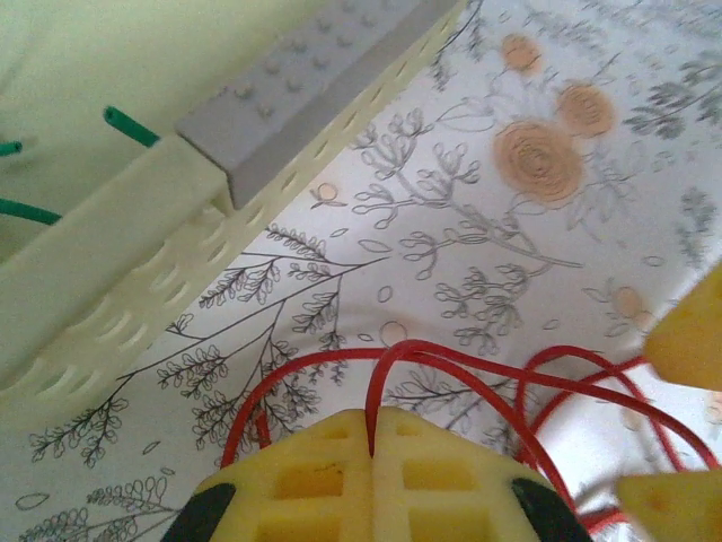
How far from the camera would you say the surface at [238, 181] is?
about 2.5 in
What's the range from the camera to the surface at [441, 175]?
about 6.6 in
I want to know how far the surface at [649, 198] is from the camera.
about 7.3 in
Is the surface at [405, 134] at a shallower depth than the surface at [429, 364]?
no
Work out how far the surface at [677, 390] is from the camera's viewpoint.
about 6.3 in
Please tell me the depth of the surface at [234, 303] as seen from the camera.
about 5.4 in
